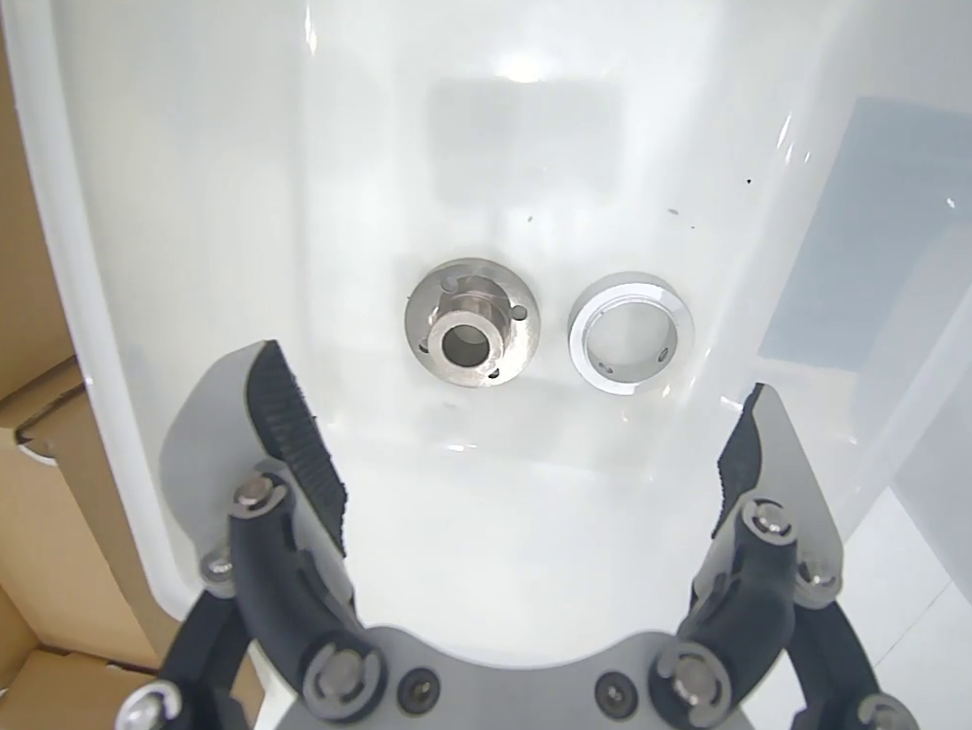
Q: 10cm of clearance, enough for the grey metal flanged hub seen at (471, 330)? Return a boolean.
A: true
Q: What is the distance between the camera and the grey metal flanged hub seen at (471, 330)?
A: Its depth is about 182mm.
